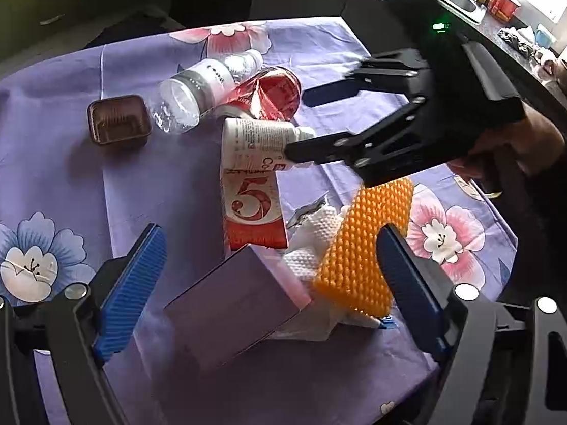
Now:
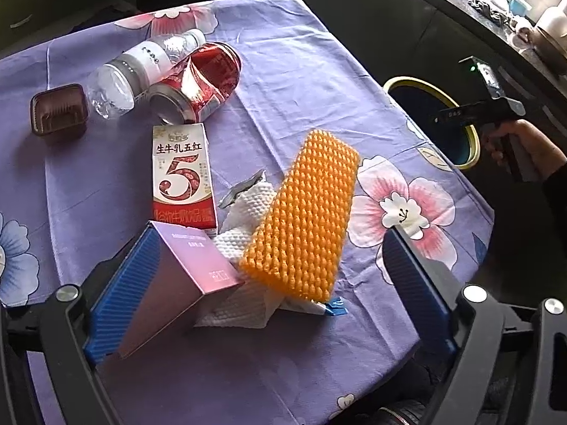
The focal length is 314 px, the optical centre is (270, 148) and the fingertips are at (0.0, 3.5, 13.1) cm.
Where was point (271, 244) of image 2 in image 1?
[343, 264]
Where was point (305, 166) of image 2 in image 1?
[370, 194]
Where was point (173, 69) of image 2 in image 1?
[238, 90]
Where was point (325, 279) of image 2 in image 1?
[387, 297]
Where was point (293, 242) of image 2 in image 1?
[362, 263]
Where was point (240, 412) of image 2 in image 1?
[293, 419]
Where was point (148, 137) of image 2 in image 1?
[215, 155]
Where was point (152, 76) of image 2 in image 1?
[217, 94]
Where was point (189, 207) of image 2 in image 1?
[261, 227]
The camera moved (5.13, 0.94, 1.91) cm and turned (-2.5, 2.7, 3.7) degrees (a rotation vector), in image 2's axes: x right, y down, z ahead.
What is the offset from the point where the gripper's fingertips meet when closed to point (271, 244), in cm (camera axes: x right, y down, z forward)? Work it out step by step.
In image 1: (343, 264)
Lens distortion: too large to triangulate
Depth by eye ~ 22.1 cm
Right of the camera ~ 0.1 cm
Down from the camera ~ 7.0 cm
Offset = (right, down, depth) - fingertips = (0.1, 7.0, 22.1) - (0.0, 3.5, 13.1) = (0.1, 3.5, 9.0) cm
Is that point where the fingertips would close? no
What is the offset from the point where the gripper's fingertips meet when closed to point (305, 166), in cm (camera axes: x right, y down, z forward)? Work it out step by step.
In image 1: (370, 194)
Lens distortion: too large to triangulate
Depth by eye ~ 26.0 cm
Right of the camera = (x - centre x) * depth / focal length = (305 - 270) * 26.0 / 314 = 2.9 cm
Down from the camera = (y - centre y) * depth / focal length = (166 - 148) * 26.0 / 314 = 1.5 cm
Offset = (right, down, depth) - fingertips = (2.9, 1.5, 26.0) - (0.0, 3.5, 13.1) = (2.9, -2.0, 12.9) cm
Is that point where the fingertips would close? no
